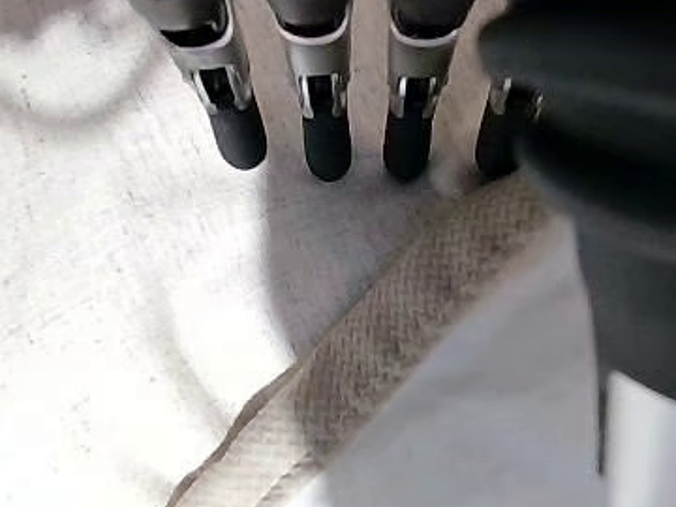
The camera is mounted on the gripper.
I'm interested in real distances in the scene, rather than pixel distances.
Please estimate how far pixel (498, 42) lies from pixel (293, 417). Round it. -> Roughly 4 in
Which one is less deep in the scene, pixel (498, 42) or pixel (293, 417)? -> Pixel (498, 42)
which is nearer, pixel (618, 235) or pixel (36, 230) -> Pixel (618, 235)
